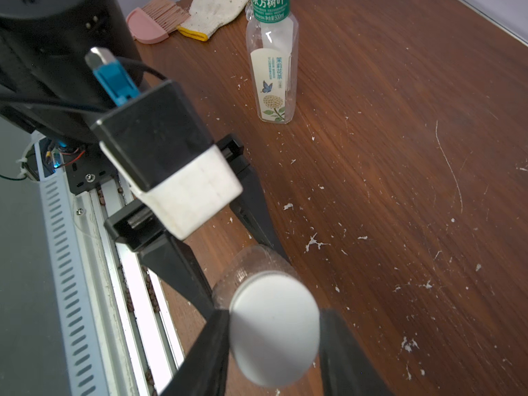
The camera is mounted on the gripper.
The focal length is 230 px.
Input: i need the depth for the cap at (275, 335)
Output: Its depth is about 0.09 m.
